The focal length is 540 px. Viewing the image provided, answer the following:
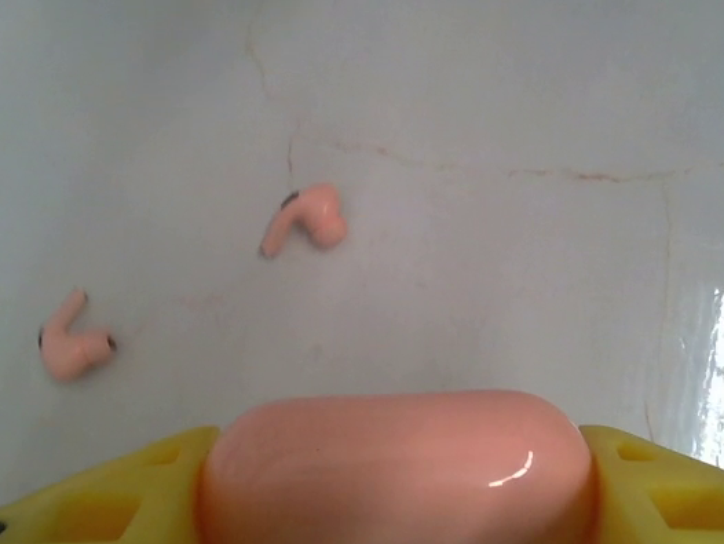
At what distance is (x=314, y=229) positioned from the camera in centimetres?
18.4

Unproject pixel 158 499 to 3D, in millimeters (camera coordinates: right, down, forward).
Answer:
(-26, 29, 71)

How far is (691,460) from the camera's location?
0.07 meters

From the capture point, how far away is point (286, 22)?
0.731ft

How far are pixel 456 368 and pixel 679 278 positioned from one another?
0.255 ft

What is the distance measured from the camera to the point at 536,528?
7.2 centimetres

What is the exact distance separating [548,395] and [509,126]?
0.10m

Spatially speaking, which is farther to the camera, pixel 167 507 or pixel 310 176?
pixel 310 176

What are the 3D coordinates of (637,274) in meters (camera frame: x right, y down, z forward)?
(0.090, 0.001, 0.171)

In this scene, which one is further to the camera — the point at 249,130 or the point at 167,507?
the point at 249,130

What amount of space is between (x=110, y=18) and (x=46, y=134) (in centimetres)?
5.9

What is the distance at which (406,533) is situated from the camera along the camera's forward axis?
72mm

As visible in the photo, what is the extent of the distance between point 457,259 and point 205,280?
0.09m

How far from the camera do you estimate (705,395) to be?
0.519 ft

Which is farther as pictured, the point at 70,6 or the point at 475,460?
the point at 70,6

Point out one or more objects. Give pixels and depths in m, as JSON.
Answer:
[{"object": "table", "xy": [529, 97], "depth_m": 0.195}, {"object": "charging case", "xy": [398, 482], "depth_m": 0.072}]

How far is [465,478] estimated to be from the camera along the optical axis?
72 mm

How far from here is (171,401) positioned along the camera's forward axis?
0.605 ft
